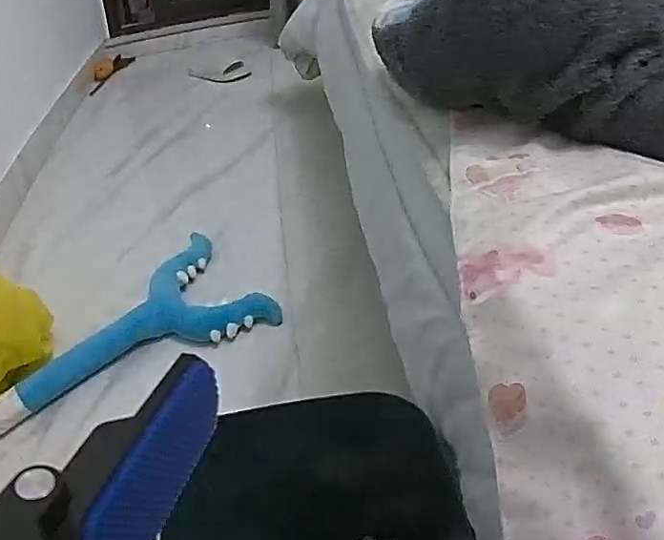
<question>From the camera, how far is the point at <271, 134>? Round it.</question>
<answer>roughly 148 centimeters</answer>
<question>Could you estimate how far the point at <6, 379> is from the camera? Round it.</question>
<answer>roughly 88 centimeters</answer>
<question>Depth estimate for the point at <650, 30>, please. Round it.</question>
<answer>roughly 38 centimeters</answer>
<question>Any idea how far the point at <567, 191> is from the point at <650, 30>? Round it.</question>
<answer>roughly 16 centimeters</answer>
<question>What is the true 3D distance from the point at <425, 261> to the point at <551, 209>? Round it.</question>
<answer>roughly 13 centimeters</answer>
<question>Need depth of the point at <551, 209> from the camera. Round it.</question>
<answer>roughly 36 centimeters</answer>
